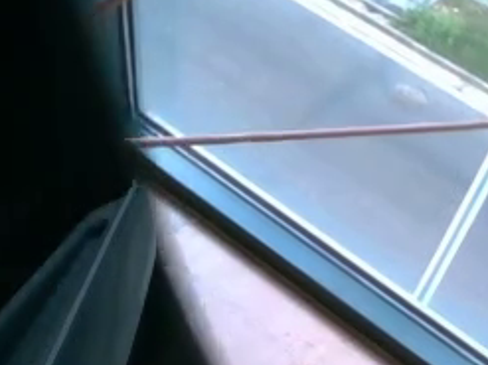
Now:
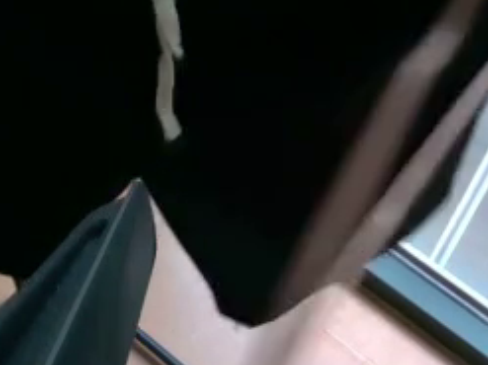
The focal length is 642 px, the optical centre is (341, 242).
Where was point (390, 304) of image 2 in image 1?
[373, 341]
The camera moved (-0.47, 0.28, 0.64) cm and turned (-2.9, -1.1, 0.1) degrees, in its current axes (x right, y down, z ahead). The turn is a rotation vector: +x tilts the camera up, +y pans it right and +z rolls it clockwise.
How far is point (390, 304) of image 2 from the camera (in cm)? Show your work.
In image 1: (373, 341)
Lens distortion: small
With the camera's turn undone = (373, 341) rotated by (2.9, 1.1, -0.1) degrees = (385, 308)
Disparity in x = 385 − 390 = -5 px, too small to triangulate
Estimated depth ≈ 131.9 cm
